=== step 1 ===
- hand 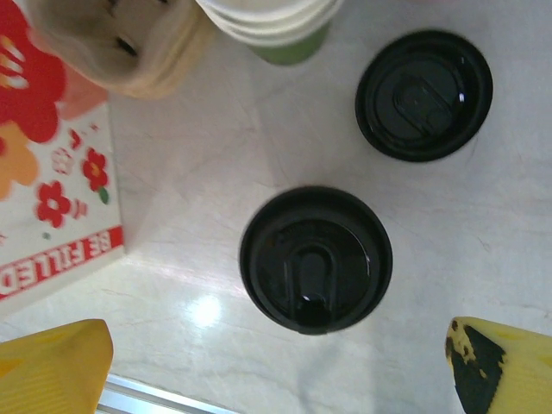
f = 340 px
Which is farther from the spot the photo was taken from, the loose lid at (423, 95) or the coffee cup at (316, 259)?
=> the loose lid
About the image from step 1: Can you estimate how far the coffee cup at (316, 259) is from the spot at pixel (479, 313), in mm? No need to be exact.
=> 208 mm
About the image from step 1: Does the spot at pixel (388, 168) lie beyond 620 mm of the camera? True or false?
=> false
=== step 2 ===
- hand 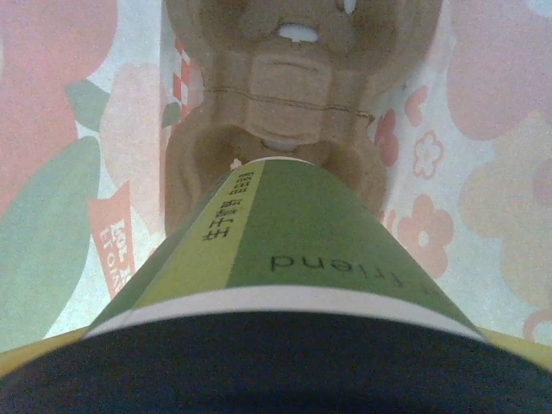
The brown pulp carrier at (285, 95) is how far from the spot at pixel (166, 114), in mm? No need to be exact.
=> 56 mm
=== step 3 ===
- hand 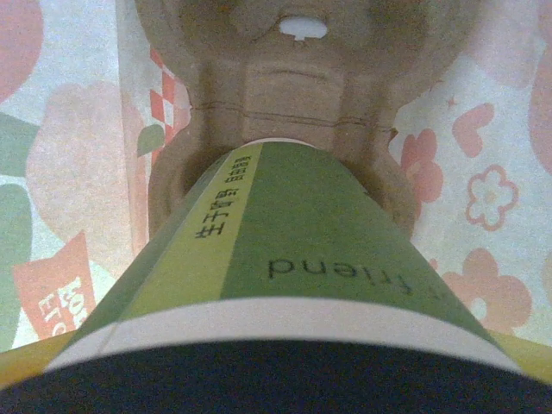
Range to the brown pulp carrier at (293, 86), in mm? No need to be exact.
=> 153 mm
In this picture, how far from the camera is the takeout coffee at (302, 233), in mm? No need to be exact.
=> 70 mm
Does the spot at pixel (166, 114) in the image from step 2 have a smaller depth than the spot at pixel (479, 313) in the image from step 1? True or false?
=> true
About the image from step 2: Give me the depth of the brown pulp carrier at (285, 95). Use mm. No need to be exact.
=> 149 mm
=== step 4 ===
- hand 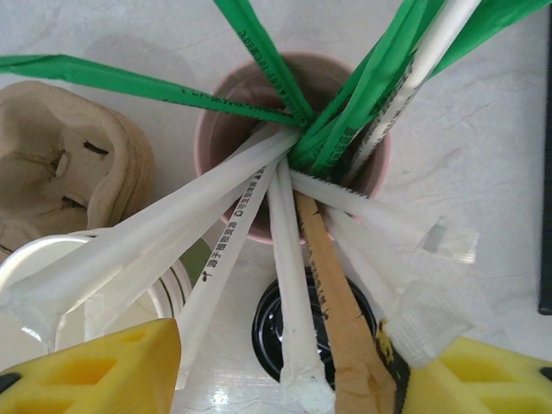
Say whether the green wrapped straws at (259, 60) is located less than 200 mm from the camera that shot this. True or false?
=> true
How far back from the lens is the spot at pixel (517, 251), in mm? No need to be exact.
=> 264 mm
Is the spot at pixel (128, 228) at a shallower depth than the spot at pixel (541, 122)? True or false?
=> true
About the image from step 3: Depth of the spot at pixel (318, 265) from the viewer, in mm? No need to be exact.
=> 61 mm
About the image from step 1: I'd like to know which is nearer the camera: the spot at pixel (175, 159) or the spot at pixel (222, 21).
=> the spot at pixel (222, 21)
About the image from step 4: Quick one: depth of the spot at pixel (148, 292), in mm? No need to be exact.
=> 146 mm
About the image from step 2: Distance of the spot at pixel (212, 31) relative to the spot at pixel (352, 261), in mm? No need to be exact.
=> 123 mm
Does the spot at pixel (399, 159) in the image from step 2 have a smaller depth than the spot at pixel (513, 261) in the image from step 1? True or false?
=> true
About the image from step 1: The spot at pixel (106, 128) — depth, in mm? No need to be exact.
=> 312 mm
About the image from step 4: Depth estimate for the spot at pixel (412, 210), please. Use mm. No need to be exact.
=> 270 mm
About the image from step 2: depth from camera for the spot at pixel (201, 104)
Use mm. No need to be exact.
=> 151 mm
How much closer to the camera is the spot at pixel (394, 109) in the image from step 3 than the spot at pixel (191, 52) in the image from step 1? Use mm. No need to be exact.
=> 82 mm
